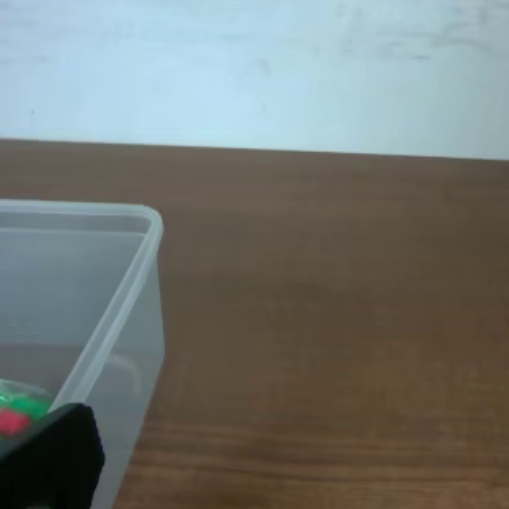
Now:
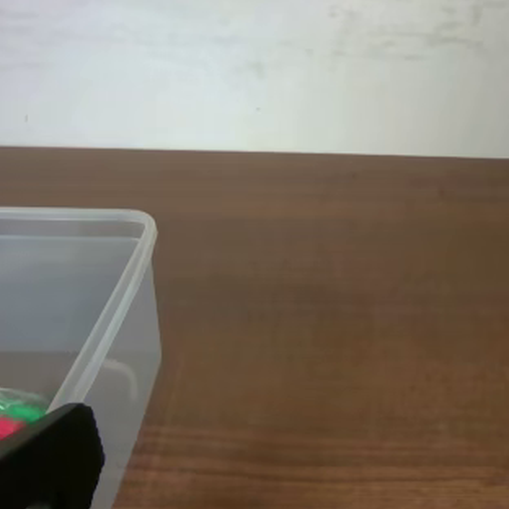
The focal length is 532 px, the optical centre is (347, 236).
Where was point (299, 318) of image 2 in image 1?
[302, 317]
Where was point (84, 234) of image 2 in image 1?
[89, 228]
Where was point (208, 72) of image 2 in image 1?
[214, 69]
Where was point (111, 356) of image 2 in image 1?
[115, 352]
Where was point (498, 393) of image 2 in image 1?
[500, 396]
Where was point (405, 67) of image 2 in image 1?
[411, 67]
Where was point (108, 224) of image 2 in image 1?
[114, 219]
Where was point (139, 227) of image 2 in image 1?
[145, 222]
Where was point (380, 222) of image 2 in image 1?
[384, 222]
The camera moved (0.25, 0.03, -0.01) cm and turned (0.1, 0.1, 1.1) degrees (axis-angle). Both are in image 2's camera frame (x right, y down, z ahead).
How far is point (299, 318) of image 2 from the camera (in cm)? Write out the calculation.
Same point in image 1: (302, 317)
Lens distortion: small
With the camera's turn undone = (302, 317) rotated by (-0.1, -0.1, -1.1) degrees = (303, 319)
Shift in x = 303 − 299 = 4 px, too small to triangulate
Estimated depth ≈ 37.7 cm
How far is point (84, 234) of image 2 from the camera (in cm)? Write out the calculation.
Same point in image 1: (89, 228)
Lens distortion: small
With the camera's turn undone = (89, 228) rotated by (-0.1, -0.1, -1.1) degrees = (88, 234)
Shift in x = 88 − 84 = 4 px, too small to triangulate
Estimated depth ≈ 29.1 cm
